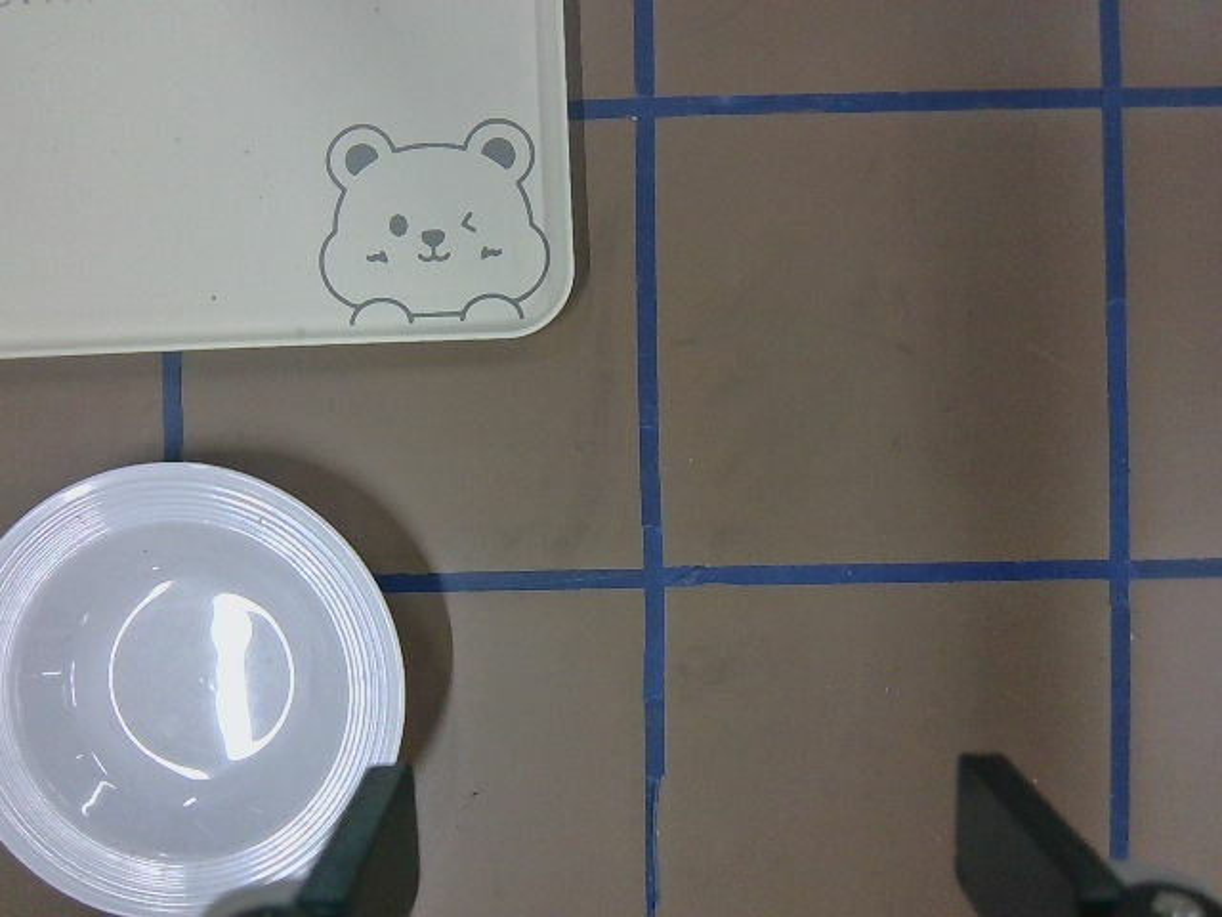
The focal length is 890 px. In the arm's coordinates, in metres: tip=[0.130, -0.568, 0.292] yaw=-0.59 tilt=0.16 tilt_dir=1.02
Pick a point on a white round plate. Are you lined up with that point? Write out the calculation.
White round plate: pixel (201, 663)
Going straight down, the gripper lands at: (646, 599)
Error right in the image ≈ -0.227 m
Error up in the image ≈ -0.026 m
Image right, in the arm's axes = (cos(yaw), sin(yaw)) = (cos(-0.59), sin(-0.59)) = (0.831, -0.556)
Image up, in the arm's axes = (-sin(yaw), cos(yaw)) = (0.556, 0.831)
Move = error right × image right + error up × image up = -0.227 × (0.831, -0.556) + (-0.026) × (0.556, 0.831) = (-0.203, 0.105) m
New position = tip + move = (0.130, -0.568) + (-0.203, 0.105) = (-0.073, -0.463) m
Length of the move = √((-0.203)² + 0.105²) = 0.229 m
Lined up (within 0.02 m)? 0.229 ≥ 0.02, so no
